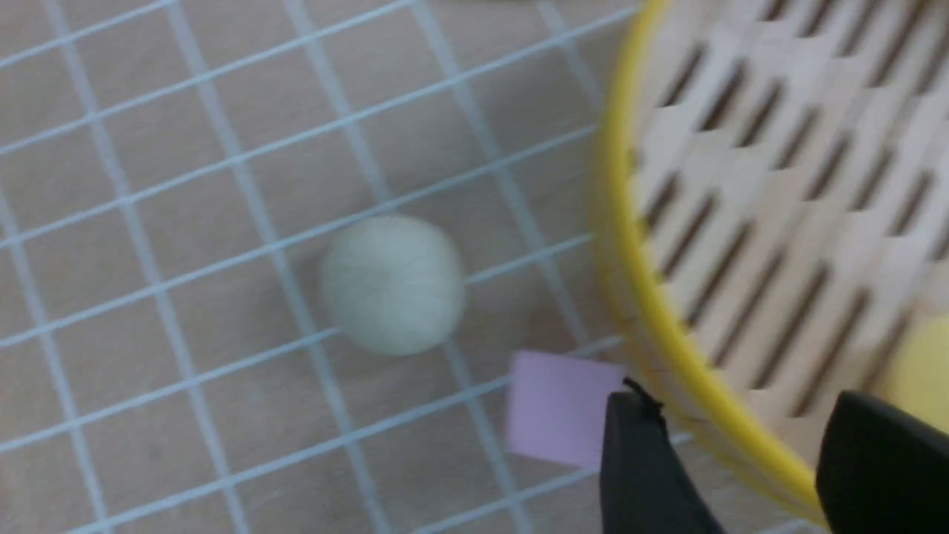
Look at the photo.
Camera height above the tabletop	0.242 meters
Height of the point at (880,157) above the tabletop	0.027 meters
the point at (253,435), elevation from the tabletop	0.000 meters
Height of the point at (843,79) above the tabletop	0.028 meters
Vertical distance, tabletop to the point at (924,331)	0.028 meters
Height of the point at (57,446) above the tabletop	0.000 meters
